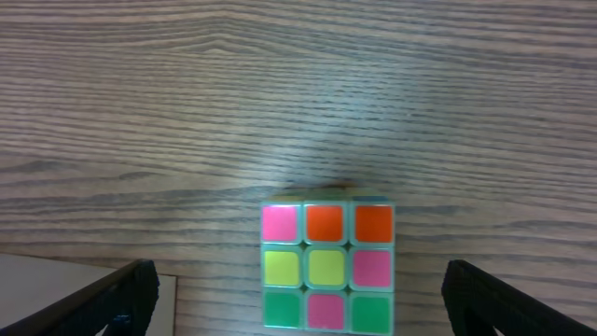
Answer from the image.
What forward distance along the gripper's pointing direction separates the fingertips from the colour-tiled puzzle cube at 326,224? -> ~0.032 m
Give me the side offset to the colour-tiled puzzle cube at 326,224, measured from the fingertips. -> right by 0.013 m
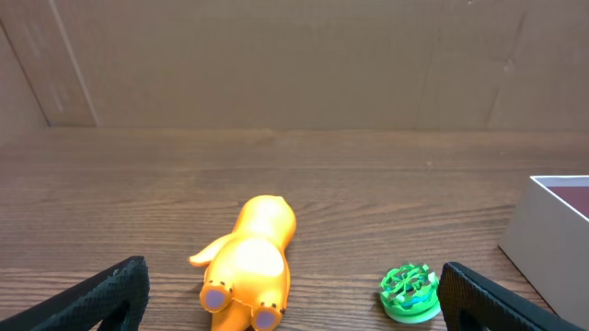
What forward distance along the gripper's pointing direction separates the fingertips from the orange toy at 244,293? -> ~0.083 m
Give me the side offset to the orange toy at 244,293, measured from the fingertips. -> left by 0.037 m
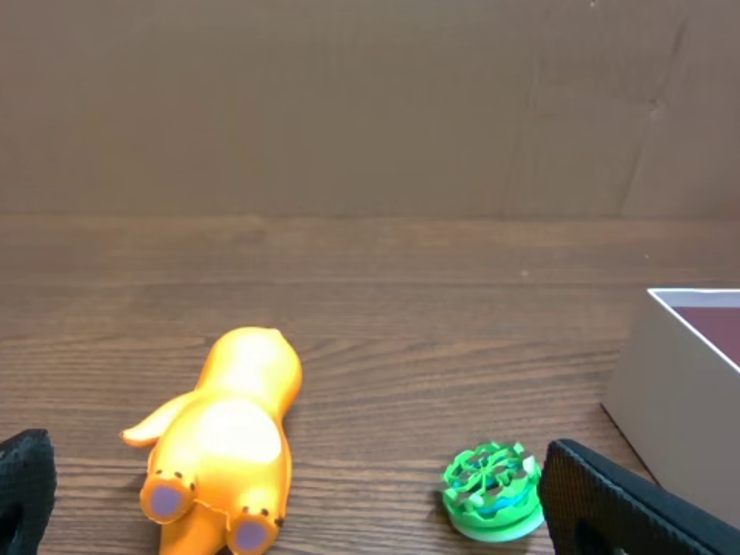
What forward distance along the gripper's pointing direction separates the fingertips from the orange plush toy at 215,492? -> ~0.078 m
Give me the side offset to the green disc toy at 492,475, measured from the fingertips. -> right by 0.095 m
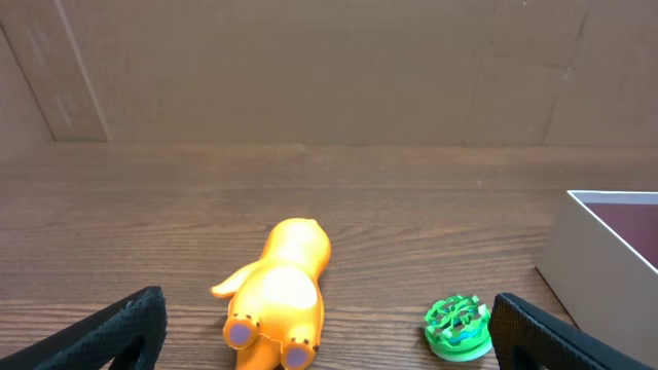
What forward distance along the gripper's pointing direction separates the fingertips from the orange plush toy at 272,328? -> ~0.078 m
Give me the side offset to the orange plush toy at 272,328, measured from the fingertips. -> left by 0.036 m
